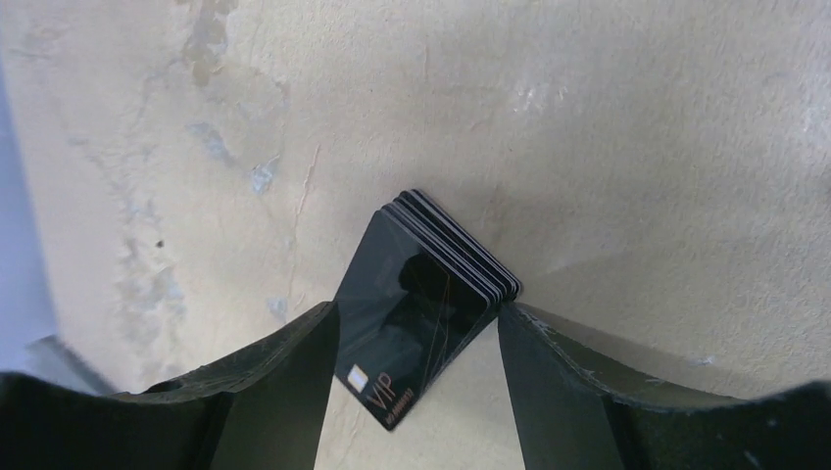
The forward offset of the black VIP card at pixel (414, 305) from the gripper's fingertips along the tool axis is one centimetre.
